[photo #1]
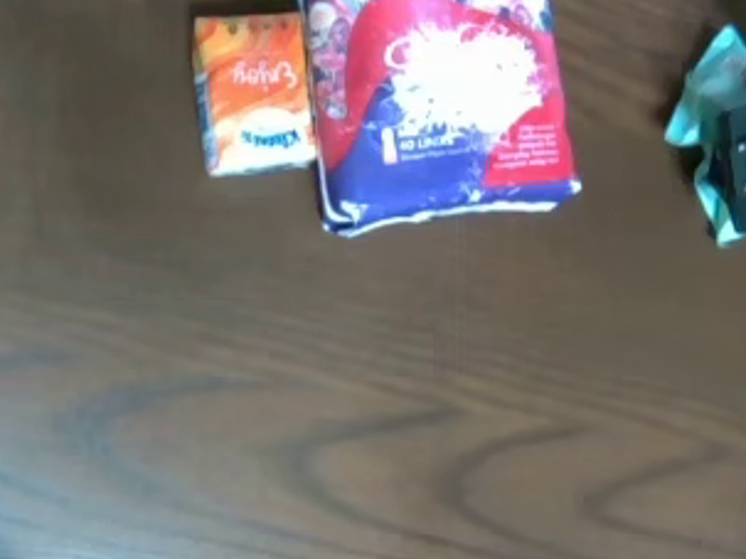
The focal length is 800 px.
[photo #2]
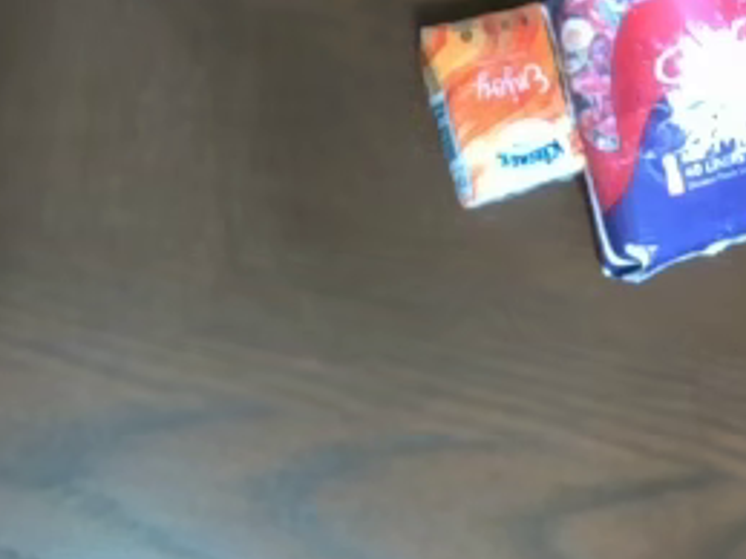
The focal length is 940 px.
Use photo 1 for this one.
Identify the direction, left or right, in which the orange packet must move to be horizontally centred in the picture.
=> Right
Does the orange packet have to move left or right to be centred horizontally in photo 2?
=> Left
